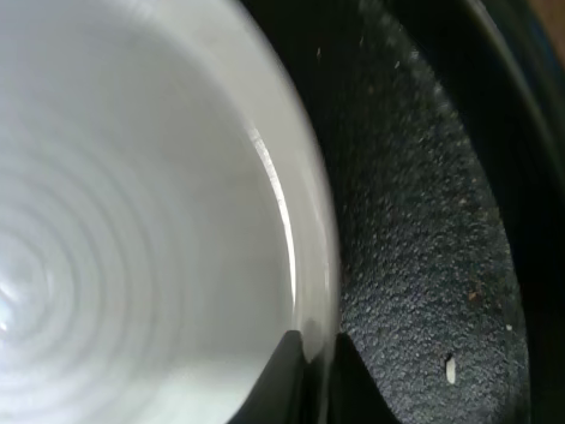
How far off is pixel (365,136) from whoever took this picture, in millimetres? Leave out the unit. 96
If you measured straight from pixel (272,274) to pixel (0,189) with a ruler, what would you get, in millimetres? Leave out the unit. 73
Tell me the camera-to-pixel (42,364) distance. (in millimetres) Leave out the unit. 109
